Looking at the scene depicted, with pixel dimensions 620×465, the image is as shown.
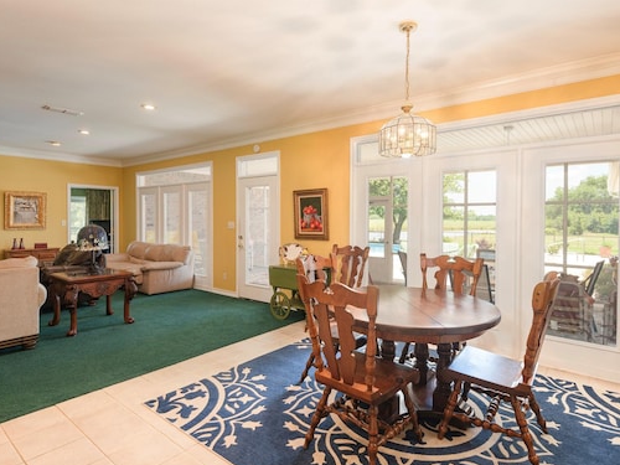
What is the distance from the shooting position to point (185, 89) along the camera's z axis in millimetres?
3695

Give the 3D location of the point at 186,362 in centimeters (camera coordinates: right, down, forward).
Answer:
(-108, 114, 330)

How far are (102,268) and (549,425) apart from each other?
4.90m

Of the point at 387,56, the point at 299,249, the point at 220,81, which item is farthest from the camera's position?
the point at 299,249

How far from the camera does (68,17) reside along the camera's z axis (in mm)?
2352

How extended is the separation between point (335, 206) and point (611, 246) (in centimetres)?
274

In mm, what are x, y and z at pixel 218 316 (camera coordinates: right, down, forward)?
(-1163, 1077, 4780)

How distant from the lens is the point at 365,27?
240 centimetres

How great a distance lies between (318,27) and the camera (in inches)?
94.7

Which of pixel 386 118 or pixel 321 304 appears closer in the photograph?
pixel 321 304

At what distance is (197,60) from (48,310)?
165 inches

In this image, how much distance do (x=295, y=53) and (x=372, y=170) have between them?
173 cm

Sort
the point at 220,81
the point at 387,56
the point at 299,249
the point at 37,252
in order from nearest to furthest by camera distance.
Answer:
the point at 387,56 → the point at 220,81 → the point at 299,249 → the point at 37,252

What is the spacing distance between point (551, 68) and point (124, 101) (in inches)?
166

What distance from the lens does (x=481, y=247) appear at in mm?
3474

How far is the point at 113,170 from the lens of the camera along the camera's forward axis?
321 inches

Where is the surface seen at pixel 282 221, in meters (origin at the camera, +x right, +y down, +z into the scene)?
(-0.39, -0.17, 5.28)

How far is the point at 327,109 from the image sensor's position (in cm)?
423

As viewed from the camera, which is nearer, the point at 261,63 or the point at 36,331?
the point at 261,63

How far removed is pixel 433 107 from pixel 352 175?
116 centimetres

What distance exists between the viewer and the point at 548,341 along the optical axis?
10.3 ft

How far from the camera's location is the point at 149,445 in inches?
83.0
